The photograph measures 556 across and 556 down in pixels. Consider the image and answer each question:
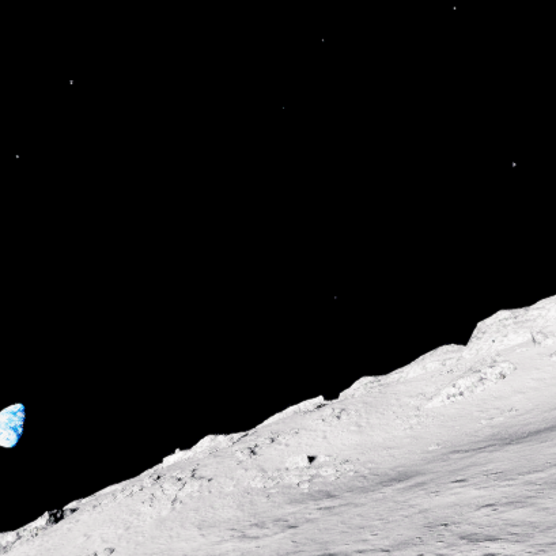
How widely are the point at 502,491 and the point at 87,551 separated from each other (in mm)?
36318

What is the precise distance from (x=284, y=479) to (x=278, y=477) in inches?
26.6

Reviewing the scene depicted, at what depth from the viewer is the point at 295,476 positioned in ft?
130

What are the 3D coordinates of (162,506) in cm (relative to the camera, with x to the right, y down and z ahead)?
(-1180, 2370, 4206)

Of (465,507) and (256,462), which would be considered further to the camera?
(256,462)

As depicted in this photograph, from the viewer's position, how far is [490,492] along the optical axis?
2159 cm

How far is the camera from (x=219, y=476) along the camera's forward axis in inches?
1773

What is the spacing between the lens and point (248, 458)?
48.6 metres

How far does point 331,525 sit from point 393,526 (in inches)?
203

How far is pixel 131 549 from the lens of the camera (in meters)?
34.7

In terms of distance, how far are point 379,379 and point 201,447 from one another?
30515 millimetres

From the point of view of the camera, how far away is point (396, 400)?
183 ft

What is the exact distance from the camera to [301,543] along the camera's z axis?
23587 millimetres

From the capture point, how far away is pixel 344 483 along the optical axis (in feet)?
117

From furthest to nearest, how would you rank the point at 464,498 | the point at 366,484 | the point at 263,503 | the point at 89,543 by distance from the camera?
the point at 89,543 > the point at 263,503 > the point at 366,484 > the point at 464,498

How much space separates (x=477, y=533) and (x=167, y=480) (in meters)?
39.4

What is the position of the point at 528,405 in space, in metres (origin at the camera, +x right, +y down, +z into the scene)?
(25.08, 13.14, 41.68)

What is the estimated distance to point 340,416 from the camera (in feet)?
180

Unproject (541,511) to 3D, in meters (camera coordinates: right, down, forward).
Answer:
(11.49, 10.29, 17.50)

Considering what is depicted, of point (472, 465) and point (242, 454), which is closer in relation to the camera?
point (472, 465)

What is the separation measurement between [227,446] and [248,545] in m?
30.1

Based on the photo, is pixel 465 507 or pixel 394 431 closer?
pixel 465 507

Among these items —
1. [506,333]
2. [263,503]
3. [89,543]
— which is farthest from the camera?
[506,333]
